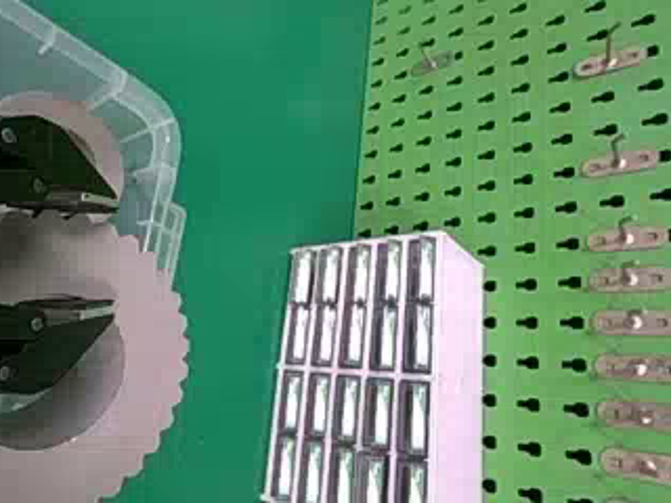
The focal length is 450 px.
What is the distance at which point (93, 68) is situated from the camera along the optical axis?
0.280 metres

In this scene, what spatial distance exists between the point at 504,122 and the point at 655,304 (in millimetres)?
315

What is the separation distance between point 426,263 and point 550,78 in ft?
1.195

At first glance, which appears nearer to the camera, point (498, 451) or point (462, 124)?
point (498, 451)

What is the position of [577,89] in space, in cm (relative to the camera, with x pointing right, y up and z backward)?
(32.8, 22.1, -64.3)

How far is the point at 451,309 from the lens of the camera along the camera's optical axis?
52.7 cm

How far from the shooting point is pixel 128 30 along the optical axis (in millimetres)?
460

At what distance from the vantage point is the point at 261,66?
2.062ft

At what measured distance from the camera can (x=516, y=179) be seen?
65.3 centimetres

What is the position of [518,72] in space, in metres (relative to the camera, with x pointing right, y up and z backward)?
(0.272, 0.268, -0.700)

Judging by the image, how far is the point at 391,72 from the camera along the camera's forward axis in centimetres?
84.2

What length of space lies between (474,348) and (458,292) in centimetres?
8.6

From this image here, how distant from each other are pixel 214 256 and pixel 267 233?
9.9cm

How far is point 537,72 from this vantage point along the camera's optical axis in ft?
2.240

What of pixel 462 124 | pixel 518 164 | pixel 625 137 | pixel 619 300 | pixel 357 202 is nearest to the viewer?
pixel 619 300

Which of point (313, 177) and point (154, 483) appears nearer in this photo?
point (154, 483)

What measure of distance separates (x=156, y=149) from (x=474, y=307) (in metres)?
0.437

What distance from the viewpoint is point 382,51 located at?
0.869 meters

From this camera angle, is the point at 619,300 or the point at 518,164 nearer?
the point at 619,300

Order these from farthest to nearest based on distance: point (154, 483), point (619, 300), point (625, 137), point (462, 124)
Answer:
point (462, 124) → point (625, 137) → point (619, 300) → point (154, 483)

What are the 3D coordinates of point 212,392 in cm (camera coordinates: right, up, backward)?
(-14.0, -16.2, -50.5)

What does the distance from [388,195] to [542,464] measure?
434mm

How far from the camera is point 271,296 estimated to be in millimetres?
600
